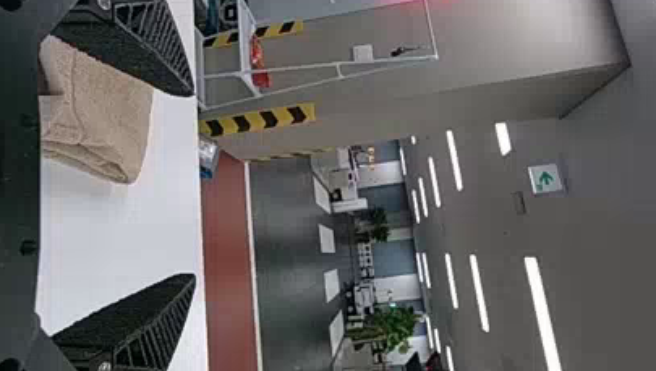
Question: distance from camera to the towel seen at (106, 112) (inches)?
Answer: About 13.8 inches from the camera.

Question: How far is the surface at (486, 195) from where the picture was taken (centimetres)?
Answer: The depth is 494.5 centimetres.

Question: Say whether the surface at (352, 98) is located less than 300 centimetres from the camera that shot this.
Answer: yes

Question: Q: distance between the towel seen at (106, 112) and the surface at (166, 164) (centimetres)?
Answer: Just about 17.7 centimetres.

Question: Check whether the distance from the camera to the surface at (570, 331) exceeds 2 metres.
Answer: yes

